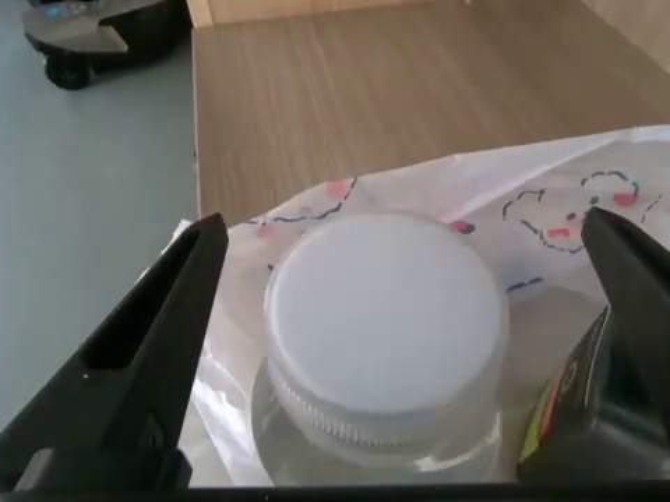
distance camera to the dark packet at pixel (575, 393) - 17 centimeters
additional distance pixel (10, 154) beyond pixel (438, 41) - 94 centimeters
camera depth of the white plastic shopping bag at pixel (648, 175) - 23 centimeters
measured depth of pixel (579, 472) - 17 centimeters
